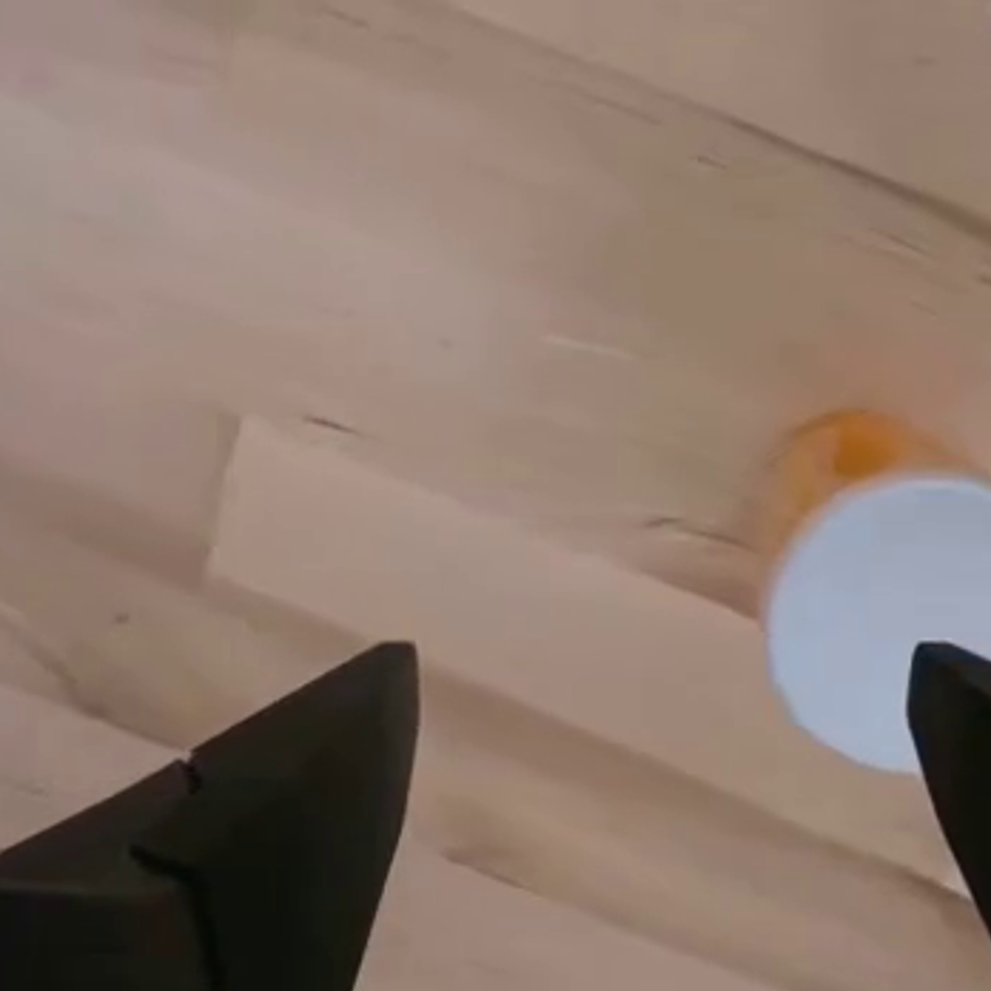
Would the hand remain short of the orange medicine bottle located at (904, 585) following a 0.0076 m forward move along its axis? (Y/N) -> Y
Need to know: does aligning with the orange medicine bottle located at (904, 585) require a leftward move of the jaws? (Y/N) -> N
